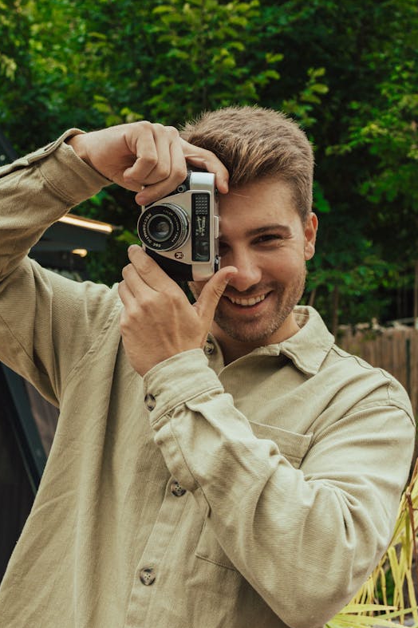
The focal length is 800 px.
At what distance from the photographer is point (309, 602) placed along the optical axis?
1.08 m

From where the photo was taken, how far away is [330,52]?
560 cm

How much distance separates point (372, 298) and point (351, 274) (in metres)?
1.39

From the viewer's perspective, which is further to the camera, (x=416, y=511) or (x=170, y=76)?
(x=170, y=76)

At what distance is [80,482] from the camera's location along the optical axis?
4.50 ft

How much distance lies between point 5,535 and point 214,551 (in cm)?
280

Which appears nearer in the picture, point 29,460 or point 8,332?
point 8,332

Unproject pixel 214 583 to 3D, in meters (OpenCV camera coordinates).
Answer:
(0.01, 0.41, 1.21)

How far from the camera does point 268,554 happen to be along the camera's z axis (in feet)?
3.53

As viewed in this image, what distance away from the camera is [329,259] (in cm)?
543

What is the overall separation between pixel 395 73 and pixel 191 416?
201 inches

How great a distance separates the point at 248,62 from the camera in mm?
5313

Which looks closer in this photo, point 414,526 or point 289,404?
point 289,404

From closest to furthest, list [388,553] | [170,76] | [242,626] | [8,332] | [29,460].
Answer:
[242,626] < [8,332] < [388,553] < [29,460] < [170,76]

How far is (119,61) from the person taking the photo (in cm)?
538

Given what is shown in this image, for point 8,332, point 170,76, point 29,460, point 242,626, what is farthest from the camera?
point 170,76

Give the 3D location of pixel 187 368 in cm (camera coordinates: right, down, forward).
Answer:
(-3, 8, 119)

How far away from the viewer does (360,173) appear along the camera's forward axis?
614 centimetres

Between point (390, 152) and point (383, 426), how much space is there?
4947mm

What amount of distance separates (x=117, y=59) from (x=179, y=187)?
440cm

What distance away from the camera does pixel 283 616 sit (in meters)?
1.09

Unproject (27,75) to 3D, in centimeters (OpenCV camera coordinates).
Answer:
(-131, -172, 572)

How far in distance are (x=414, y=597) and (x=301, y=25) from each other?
4060 millimetres
